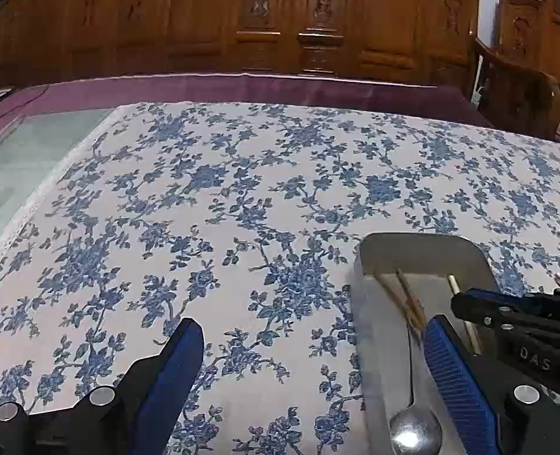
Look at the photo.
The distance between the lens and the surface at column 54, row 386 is 9.3 inches.
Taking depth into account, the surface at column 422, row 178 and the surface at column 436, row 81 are 36.3 inches apart.
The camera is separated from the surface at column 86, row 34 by 45.5 inches.
